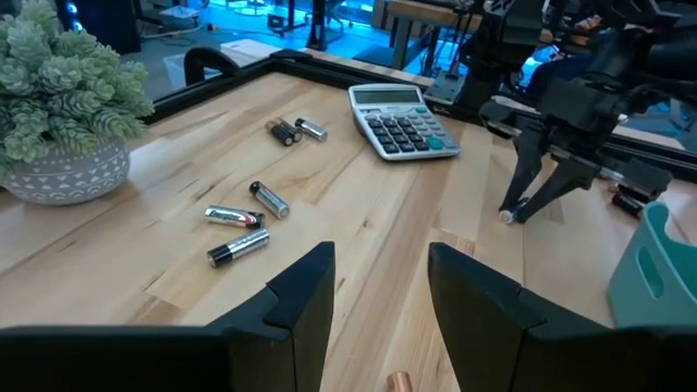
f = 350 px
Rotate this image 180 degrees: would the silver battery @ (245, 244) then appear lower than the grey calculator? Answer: no
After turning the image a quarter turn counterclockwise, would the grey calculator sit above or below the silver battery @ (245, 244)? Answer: above
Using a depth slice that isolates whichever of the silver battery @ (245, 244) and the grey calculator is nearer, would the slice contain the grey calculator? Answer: no
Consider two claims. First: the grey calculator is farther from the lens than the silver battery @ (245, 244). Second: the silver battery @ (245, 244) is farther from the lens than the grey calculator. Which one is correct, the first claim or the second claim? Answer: the first claim
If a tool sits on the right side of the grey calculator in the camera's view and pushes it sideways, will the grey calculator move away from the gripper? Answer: no
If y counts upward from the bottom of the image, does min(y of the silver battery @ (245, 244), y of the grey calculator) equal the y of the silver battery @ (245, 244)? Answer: yes
